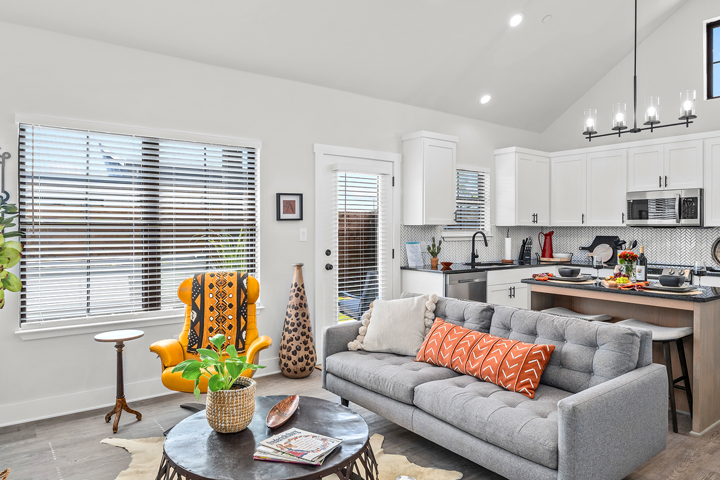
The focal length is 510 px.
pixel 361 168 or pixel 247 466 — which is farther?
pixel 361 168

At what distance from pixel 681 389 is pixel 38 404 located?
4.57m

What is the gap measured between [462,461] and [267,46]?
136 inches

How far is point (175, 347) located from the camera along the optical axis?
335cm

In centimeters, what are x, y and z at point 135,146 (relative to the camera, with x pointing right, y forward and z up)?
(-174, 391, 72)

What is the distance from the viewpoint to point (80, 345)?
3718 millimetres

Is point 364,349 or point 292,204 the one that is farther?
point 292,204

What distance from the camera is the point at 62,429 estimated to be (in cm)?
341

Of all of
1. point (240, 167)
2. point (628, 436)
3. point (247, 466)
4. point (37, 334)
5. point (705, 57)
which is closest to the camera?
point (247, 466)

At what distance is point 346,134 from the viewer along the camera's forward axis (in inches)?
203

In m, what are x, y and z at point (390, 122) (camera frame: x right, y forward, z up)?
(0.33, 5.52, 1.28)

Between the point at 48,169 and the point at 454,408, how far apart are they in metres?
3.15

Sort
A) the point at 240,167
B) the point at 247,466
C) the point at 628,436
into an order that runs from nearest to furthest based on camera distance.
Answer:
the point at 247,466, the point at 628,436, the point at 240,167

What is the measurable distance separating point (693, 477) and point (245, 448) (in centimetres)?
240

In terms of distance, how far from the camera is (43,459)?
296 cm

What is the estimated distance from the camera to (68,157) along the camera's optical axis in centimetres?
364

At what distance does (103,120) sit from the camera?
3.75 m

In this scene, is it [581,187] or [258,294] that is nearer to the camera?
[258,294]

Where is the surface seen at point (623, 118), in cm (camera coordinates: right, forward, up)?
(203, 391, 94)

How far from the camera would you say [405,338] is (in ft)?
11.6

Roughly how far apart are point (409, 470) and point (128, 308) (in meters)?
2.46

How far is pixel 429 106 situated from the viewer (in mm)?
5848

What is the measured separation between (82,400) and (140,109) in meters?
2.21
